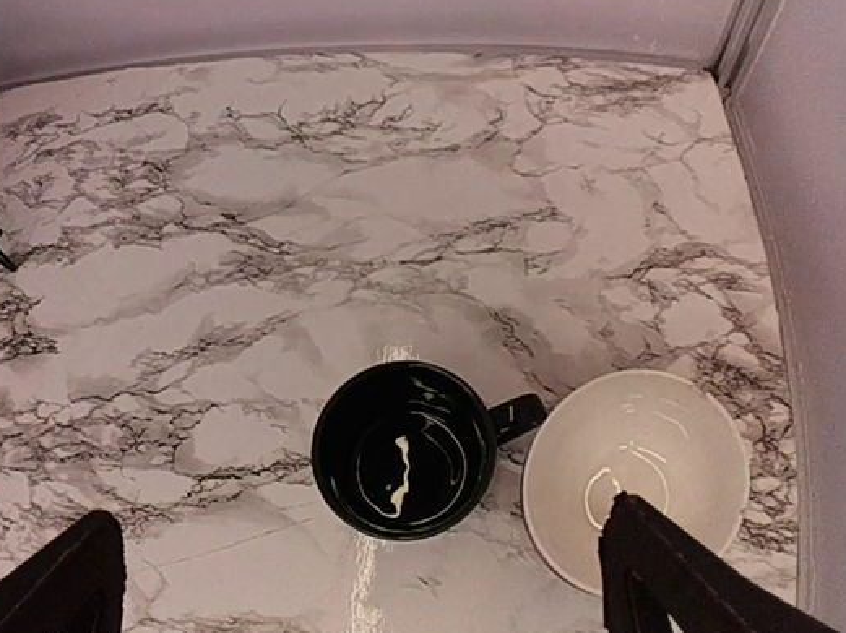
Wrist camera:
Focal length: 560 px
Check: the mug lies to the left of the end effector? Write 1 for yes and 0 for no.
=> 0
lateral offset of the handle seen at column 523, row 413 from the gripper fingers?
=> 8.6 centimetres to the right
tcp to the handle seen at column 523, row 413 along the approach axis, how far
=> 14.5 centimetres
Would a 11 centimetres advance of the TCP along its approach vector fall short of the mug? Write 1 for yes and 0 for no.
=> 1
would 6 centimetres of forward travel leave the gripper short of the small bowl seen at column 643, row 434
Write 1 for yes and 0 for no.
=> 1
So is the small bowl seen at column 643, row 434 left of the fingers, or right of them?
=> right
